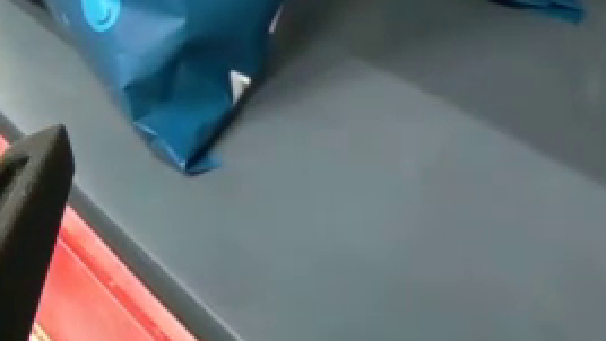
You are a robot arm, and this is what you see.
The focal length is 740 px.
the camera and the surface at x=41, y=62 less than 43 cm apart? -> yep
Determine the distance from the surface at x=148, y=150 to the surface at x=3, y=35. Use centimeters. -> 11.7
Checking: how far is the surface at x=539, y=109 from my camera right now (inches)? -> 11.2
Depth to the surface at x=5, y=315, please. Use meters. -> 0.094
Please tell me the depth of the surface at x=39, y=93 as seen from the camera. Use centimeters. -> 29.3
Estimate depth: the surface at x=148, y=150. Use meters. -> 0.266
